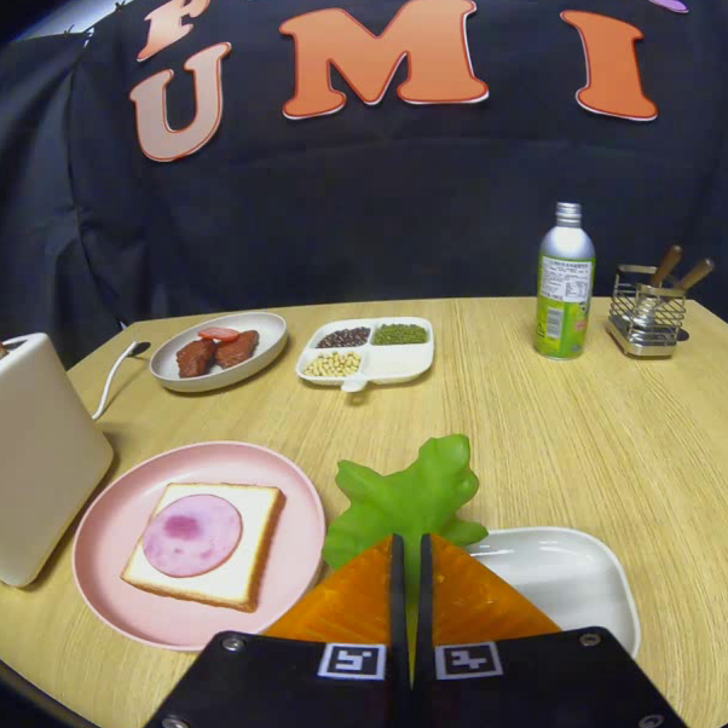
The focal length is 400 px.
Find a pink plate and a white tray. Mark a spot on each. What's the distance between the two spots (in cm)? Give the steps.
Pink plate: at (168, 623), depth ≈ 17.0 cm
White tray: at (394, 363), depth ≈ 46.6 cm
Gap across the image ≈ 24.6 cm
Depth gap = 46.6 − 17.0 = 29.6 cm
Distance = √(gap across the image² + depth gap²) = √(24.6² + 29.6²) = 38.5 cm
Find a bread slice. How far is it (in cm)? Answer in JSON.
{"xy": [227, 587], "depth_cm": 18.4}
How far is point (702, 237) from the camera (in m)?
0.574
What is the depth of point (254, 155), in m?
0.627
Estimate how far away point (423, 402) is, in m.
0.412
